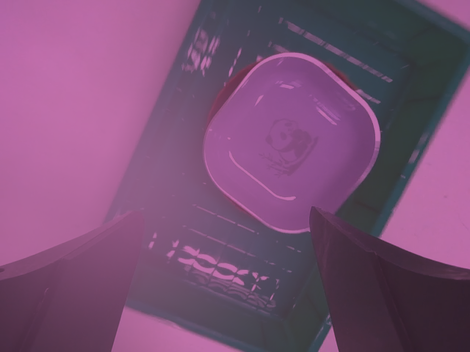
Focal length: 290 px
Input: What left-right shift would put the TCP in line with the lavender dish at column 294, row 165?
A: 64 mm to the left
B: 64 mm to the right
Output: B: 64 mm to the right
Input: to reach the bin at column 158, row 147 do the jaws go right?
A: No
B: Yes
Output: A: No
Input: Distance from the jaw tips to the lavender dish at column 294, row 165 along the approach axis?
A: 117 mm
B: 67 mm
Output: A: 117 mm
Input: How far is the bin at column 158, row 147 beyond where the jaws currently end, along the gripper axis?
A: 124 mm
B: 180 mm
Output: A: 124 mm
